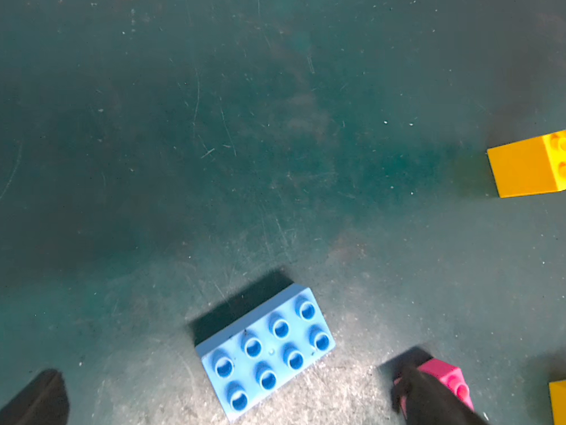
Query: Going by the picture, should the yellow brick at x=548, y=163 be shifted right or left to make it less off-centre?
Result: Left
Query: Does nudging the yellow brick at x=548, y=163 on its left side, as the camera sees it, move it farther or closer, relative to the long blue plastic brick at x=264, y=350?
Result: Farther
